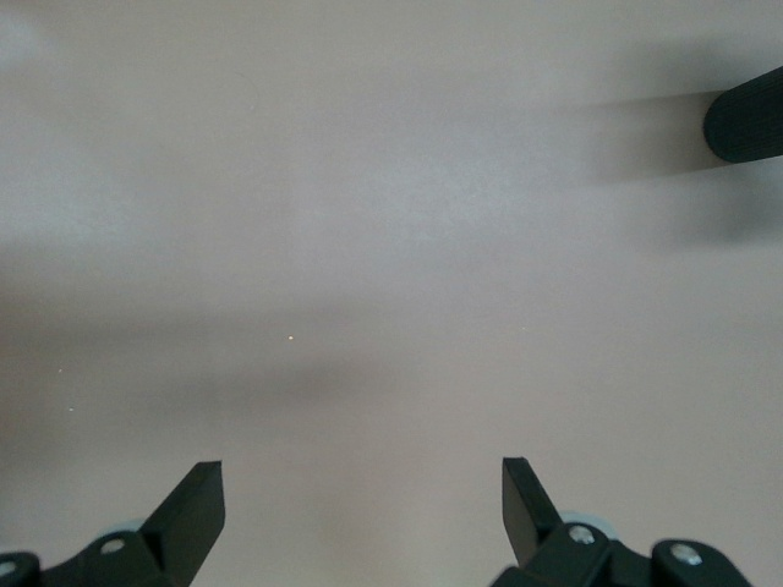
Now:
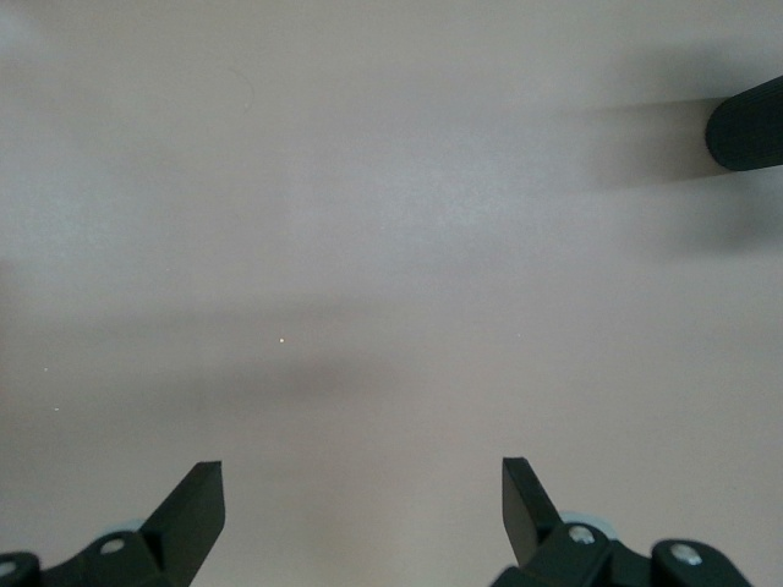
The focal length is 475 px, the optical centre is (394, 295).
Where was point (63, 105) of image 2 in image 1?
[72, 111]
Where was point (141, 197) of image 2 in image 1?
[149, 200]
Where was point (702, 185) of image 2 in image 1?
[702, 177]
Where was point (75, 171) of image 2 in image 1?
[84, 176]
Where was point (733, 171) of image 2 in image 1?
[731, 163]
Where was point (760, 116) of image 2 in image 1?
[757, 108]
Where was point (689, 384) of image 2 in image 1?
[693, 374]
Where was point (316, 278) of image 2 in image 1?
[323, 276]
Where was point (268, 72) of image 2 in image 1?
[272, 75]
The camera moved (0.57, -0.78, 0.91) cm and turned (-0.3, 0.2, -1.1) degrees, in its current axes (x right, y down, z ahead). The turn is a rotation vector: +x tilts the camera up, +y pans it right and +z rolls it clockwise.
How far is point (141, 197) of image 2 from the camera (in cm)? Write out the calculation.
Same point in image 1: (149, 200)
Lens distortion: small
Without the rotation = (149, 200) rotated by (0.3, -0.2, 1.1) degrees = (149, 193)
Shift in x = 149 - 141 = 8 px, too small to triangulate
Estimated depth ≈ 59.4 cm
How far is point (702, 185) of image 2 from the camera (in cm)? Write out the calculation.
Same point in image 1: (702, 177)
Lens distortion: small
Without the rotation = (702, 177) rotated by (0.3, -0.2, 1.1) degrees = (702, 181)
Shift in y = 181 - 185 = -4 px, too small to triangulate
Estimated depth ≈ 60.5 cm
